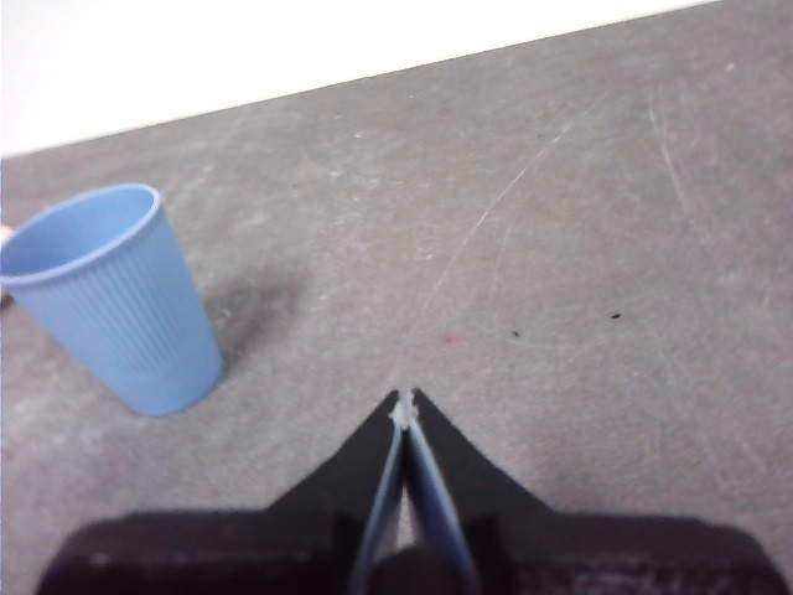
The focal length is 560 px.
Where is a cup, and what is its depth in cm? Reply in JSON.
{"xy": [118, 299], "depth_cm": 25.8}
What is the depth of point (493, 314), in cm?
31.2
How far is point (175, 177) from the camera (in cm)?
58.3
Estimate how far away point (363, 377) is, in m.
0.298
